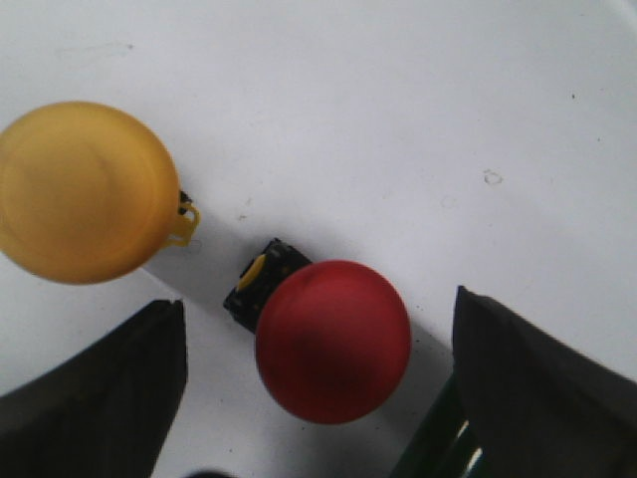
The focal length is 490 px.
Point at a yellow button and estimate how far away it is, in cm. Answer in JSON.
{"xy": [90, 183], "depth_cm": 10.3}
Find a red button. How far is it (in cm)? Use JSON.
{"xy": [334, 336], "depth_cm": 11.6}
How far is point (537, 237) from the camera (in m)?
0.22
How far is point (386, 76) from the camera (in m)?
0.20
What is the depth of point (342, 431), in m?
0.20
